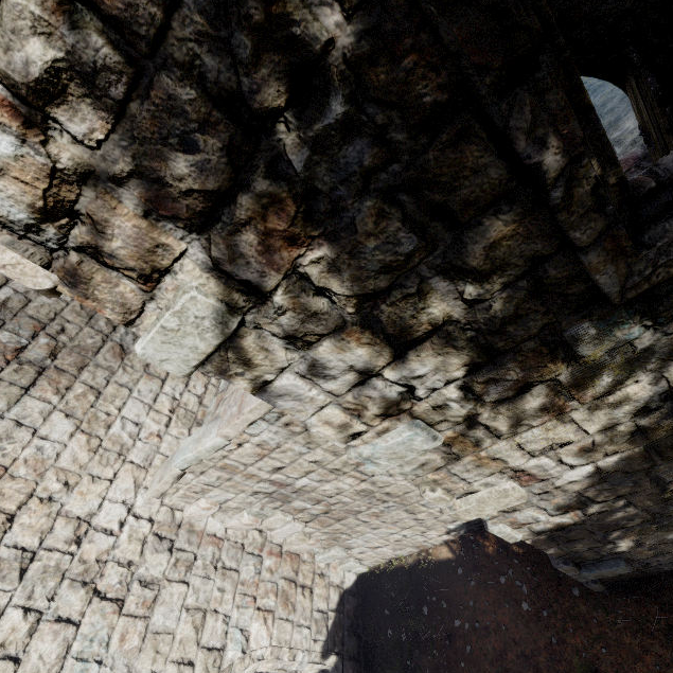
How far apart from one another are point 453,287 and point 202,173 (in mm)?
1228

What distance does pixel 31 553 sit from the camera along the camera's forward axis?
15.8ft

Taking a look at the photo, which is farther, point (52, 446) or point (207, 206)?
point (52, 446)

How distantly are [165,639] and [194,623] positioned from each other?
0.48 metres

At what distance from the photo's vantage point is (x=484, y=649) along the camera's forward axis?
5.88m

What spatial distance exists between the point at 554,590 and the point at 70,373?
366 inches

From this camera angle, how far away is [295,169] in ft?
4.37

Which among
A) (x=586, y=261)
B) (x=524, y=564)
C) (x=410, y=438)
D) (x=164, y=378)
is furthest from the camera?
(x=164, y=378)

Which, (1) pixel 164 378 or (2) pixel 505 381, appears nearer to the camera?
(2) pixel 505 381

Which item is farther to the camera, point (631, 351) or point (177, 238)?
point (631, 351)

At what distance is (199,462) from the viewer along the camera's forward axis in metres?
5.24

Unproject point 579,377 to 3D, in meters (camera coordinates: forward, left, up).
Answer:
(2.11, -1.51, -0.26)

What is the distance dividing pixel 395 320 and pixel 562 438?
5.73 feet

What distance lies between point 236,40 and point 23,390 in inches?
278

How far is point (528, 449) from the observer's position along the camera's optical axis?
2646 mm

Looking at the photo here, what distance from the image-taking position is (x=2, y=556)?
4619mm

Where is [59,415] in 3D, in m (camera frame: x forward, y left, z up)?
(5.93, 4.83, -1.39)

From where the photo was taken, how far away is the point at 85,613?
489 cm

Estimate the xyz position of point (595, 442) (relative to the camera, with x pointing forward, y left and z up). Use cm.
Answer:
(258, -197, -81)

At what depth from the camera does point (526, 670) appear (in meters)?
5.34

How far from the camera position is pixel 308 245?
1.54 metres

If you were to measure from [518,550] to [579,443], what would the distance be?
503cm

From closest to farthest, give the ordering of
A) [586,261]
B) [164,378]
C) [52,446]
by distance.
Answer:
1. [586,261]
2. [52,446]
3. [164,378]
